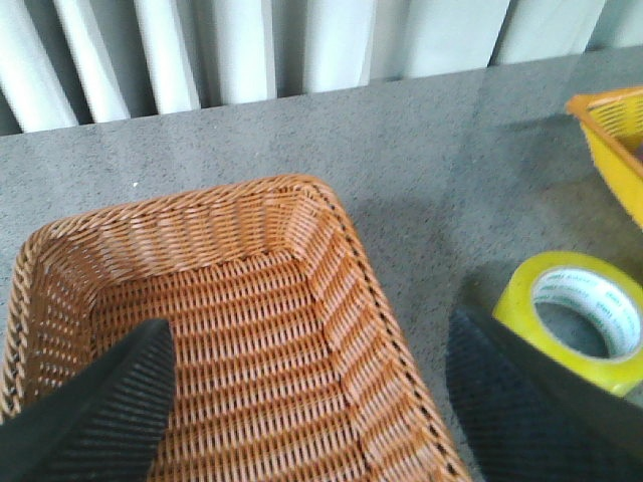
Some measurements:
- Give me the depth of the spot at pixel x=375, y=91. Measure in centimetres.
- 63.2 cm
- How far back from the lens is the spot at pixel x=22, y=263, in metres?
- 0.351 m
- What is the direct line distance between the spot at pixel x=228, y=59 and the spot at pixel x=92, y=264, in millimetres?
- 284 mm
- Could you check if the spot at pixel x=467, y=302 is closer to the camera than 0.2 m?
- No
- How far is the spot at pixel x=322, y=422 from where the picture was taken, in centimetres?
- 34.3 cm
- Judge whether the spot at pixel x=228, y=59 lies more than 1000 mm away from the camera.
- No
